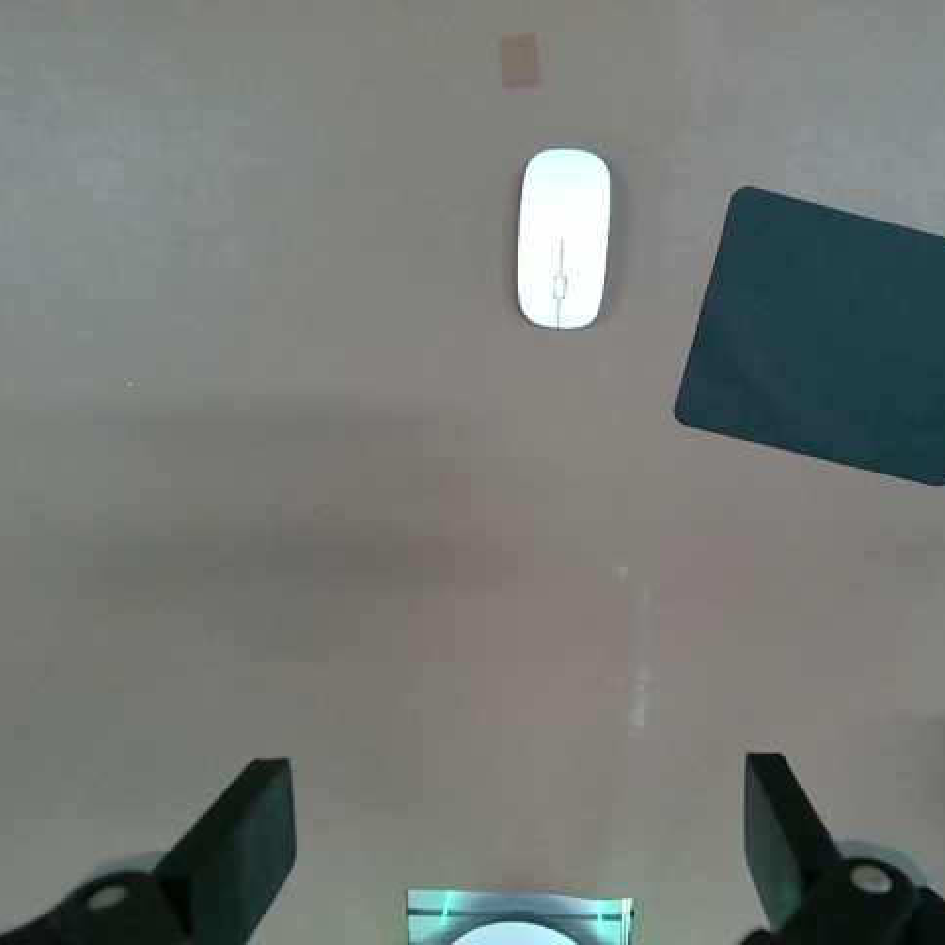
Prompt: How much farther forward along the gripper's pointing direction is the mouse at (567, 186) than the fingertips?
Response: 34 cm

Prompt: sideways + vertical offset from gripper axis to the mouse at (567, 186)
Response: 1 cm to the right, then 22 cm up

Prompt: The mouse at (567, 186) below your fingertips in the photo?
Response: no

